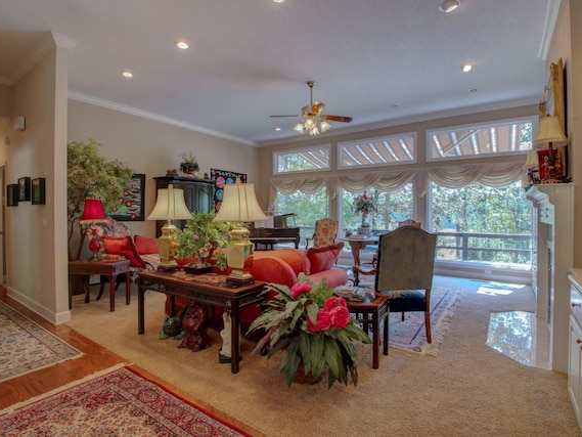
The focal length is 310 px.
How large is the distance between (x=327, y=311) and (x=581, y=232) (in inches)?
76.2

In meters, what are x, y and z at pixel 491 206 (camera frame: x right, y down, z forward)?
(3.81, -0.24, 5.84)

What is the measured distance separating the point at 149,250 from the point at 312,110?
3602 millimetres

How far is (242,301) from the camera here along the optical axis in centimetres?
246

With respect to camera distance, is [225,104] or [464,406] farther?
[225,104]

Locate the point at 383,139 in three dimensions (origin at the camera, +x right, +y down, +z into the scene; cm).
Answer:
(204, -175, 687)

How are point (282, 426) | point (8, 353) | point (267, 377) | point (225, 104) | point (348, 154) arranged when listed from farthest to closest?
1. point (348, 154)
2. point (225, 104)
3. point (8, 353)
4. point (267, 377)
5. point (282, 426)

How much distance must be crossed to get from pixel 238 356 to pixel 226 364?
189 millimetres

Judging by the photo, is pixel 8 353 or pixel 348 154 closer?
pixel 8 353

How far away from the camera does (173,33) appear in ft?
11.0

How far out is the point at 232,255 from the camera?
102 inches

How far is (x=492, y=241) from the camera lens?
19.1 ft

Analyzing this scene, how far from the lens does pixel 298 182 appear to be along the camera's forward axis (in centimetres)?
795

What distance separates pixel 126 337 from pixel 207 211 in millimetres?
3734

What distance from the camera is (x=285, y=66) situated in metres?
4.09

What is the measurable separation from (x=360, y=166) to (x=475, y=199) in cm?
242

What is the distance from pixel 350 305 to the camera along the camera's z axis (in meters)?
2.51

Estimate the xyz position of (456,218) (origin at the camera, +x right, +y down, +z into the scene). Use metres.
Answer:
(3.32, 0.00, 6.17)

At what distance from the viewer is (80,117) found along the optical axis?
520 cm

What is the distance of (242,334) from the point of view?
120 inches

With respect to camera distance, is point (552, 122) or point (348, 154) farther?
point (348, 154)

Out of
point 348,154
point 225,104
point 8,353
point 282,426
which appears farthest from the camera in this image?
point 348,154

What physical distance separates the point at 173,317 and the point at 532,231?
5455mm
